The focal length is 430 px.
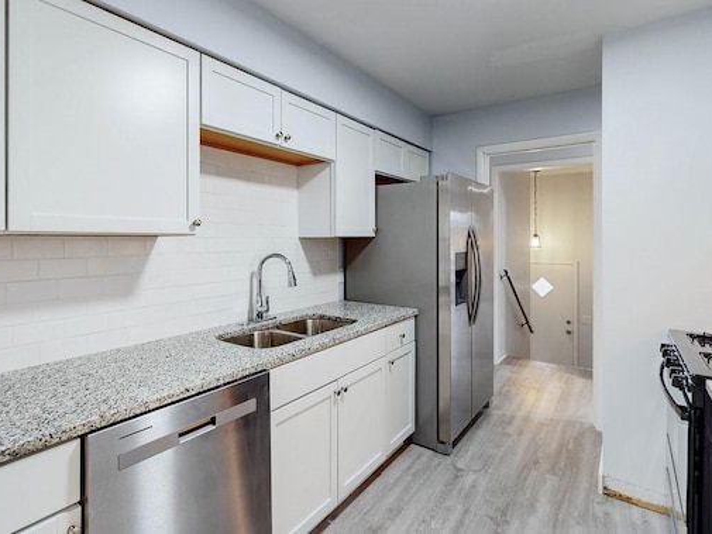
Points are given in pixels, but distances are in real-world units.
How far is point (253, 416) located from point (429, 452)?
5.39 feet

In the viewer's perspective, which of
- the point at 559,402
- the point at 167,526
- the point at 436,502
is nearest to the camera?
the point at 167,526

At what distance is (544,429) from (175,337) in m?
2.67

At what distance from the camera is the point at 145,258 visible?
6.18 feet

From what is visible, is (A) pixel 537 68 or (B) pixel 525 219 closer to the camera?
(A) pixel 537 68

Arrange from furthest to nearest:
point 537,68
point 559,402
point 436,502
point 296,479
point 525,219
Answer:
point 525,219
point 559,402
point 537,68
point 436,502
point 296,479

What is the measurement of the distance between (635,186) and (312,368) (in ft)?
6.21

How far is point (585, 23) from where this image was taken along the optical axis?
2.32 metres

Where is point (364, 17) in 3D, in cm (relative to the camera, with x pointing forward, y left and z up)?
(220, -4, 126)

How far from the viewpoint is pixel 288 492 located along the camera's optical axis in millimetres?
1779

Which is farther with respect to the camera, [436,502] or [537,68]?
[537,68]

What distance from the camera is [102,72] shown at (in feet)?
4.60

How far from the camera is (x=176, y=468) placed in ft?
4.23

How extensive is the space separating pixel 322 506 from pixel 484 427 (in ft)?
5.44

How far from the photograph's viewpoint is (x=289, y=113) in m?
2.23

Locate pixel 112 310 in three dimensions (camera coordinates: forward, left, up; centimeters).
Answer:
(175, 103, -18)

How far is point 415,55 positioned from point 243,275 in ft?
5.49

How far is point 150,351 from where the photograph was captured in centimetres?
173

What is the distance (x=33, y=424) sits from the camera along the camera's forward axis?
3.34 feet

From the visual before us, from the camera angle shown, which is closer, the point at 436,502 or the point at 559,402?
the point at 436,502

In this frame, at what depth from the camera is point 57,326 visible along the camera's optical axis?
1.56m

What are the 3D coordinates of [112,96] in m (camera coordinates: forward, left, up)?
(1.43, 0.84, 0.59)

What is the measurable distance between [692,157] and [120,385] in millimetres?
2685
